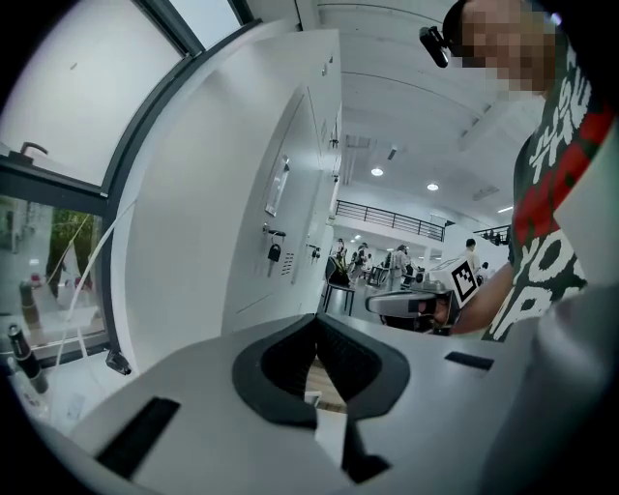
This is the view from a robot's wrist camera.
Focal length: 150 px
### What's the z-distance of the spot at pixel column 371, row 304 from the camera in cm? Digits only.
19.5

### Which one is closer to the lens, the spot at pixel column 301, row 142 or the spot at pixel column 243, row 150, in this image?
spot at pixel column 243, row 150

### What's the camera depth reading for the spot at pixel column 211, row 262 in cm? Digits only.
18.6

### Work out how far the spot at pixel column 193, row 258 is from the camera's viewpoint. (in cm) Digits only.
19.2

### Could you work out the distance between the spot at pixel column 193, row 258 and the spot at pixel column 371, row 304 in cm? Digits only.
27.8

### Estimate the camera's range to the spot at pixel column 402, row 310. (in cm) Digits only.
18.1

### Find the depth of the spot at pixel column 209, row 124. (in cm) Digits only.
22.0

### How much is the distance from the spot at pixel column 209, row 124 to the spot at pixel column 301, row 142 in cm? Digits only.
20.8

